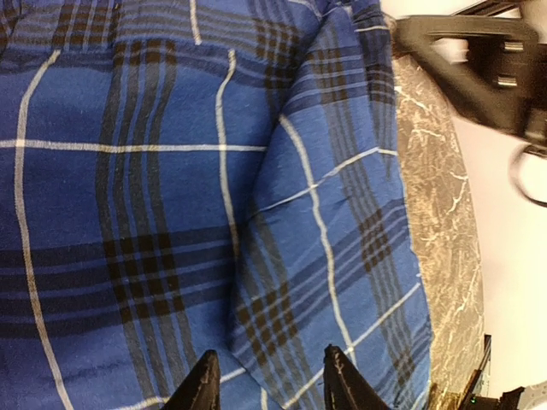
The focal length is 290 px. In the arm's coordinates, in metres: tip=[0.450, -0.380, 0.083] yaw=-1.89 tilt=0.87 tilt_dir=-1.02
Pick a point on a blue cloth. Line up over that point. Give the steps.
Blue cloth: pixel (172, 214)
Where the gripper would land: (206, 333)
Error right in the image ≈ -0.018 m
Error up in the image ≈ 0.059 m
Image right, in the arm's axes = (cos(yaw), sin(yaw)) = (cos(-1.89), sin(-1.89)) = (-0.314, -0.949)
Image up, in the arm's axes = (-sin(yaw), cos(yaw)) = (0.949, -0.314)
Move = error right × image right + error up × image up = -0.018 × (-0.314, -0.949) + 0.059 × (0.949, -0.314) = (0.062, -0.001) m
Goal = tip + move = (0.450, -0.380) + (0.062, -0.001) = (0.512, -0.381) m
Length of the move = √(0.062² + (-0.001)²) = 0.062 m
Already lined up (within 0.02 m)? 0.062 ≥ 0.02, so no
